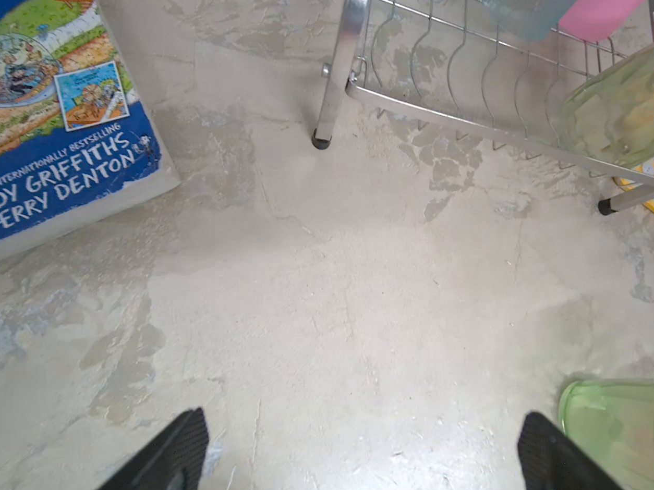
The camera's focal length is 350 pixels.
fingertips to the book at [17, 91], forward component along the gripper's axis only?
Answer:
17.6cm.
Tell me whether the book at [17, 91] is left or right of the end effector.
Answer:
Left.
